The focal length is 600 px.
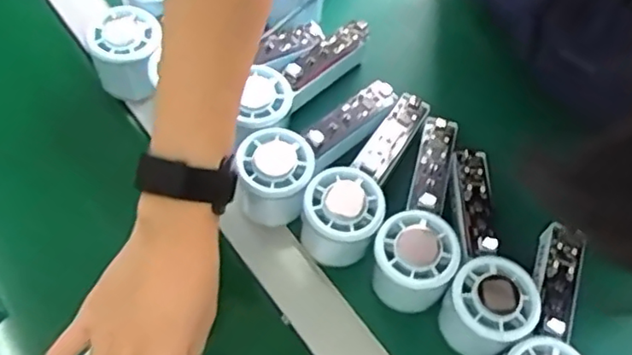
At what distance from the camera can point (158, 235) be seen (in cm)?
33.9

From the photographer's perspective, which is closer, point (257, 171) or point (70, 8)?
point (257, 171)

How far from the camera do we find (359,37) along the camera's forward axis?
0.50 metres

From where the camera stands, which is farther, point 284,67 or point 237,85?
point 284,67

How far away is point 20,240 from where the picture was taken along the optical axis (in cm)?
107.7

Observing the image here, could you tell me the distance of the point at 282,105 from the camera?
0.45 meters

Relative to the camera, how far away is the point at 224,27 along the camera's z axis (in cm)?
31.7

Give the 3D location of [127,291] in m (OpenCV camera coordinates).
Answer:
(-0.107, 0.065, 0.338)

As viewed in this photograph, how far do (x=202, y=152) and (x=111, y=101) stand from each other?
2.750 feet

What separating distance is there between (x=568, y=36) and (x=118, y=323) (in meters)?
0.33

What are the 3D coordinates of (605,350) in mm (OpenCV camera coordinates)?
(214, 127, 439)

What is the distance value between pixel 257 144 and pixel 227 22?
0.423 feet

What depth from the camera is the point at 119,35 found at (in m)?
0.47

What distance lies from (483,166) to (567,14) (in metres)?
0.13

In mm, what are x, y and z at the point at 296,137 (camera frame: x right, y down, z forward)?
(-14, -29, 439)

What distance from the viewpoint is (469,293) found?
1.274 feet

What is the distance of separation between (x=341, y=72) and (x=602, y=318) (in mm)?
286

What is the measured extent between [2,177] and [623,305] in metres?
0.94

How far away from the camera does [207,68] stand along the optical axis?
0.32 metres

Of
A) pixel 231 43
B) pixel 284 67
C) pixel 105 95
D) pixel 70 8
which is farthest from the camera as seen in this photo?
pixel 105 95

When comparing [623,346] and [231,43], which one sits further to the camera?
[623,346]

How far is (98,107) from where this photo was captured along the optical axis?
1106 mm

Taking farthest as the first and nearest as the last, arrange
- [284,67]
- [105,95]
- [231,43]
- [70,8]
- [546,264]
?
[105,95] → [70,8] → [284,67] → [546,264] → [231,43]
